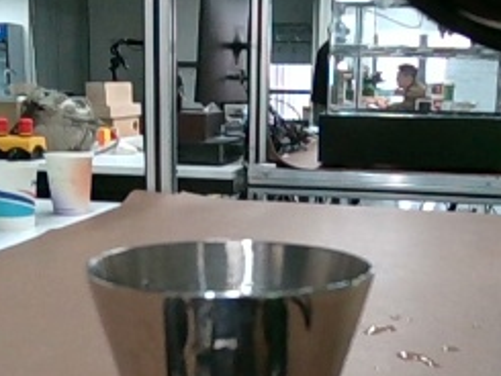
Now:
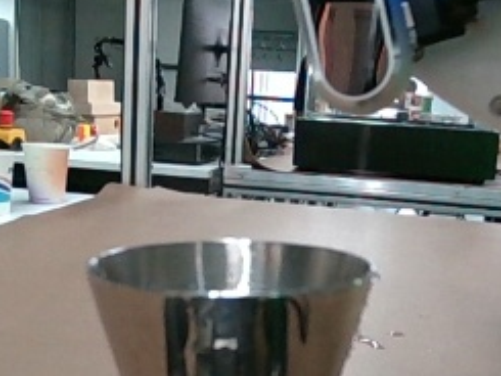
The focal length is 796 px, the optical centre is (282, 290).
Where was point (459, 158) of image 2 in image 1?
[487, 147]
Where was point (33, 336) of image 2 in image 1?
[69, 367]
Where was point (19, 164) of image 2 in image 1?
[42, 172]
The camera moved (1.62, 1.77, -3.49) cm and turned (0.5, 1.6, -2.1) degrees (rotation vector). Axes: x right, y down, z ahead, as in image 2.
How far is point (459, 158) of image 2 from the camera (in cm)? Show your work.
Match in image 1: (487, 147)
Lens distortion: small
With the camera's turn undone = (487, 147) rotated by (-0.5, -1.6, 2.1) degrees = (468, 162)
Disparity in x = 468 - 459 = 9 px, too small to triangulate
Depth by eye ≈ 190.2 cm
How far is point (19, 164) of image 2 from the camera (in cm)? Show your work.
Match in image 1: (42, 172)
Lens distortion: small
With the camera's turn undone = (42, 172) rotated by (-0.5, -1.6, 2.1) degrees = (22, 169)
Disparity in y = 169 - 164 = 5 px, too small to triangulate
Depth by eye ≈ 120.3 cm
